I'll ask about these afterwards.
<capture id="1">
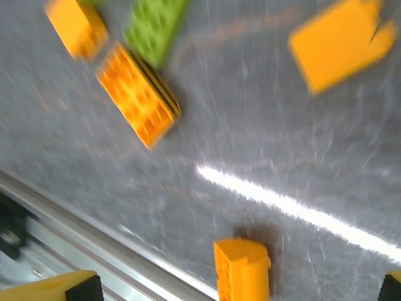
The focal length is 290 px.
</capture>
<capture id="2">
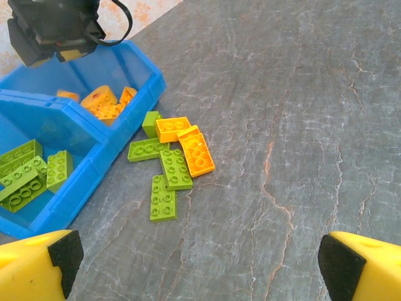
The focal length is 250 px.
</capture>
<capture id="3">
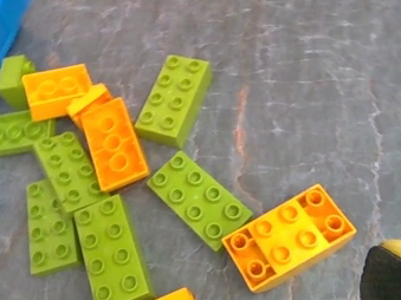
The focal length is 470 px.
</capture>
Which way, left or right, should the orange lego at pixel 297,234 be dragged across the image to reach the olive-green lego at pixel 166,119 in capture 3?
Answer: left
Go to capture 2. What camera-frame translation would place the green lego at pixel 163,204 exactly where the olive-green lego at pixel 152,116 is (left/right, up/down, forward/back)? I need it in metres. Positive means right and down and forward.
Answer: [-0.028, -0.120, 0.079]
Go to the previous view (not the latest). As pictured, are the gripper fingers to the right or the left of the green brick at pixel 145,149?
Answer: right
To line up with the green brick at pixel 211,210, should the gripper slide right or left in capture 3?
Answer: right
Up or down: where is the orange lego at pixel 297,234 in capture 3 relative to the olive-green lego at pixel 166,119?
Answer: down
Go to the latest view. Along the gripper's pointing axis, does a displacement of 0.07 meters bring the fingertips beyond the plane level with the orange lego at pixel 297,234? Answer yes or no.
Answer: No.
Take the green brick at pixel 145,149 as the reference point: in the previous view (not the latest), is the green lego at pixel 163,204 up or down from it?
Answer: down
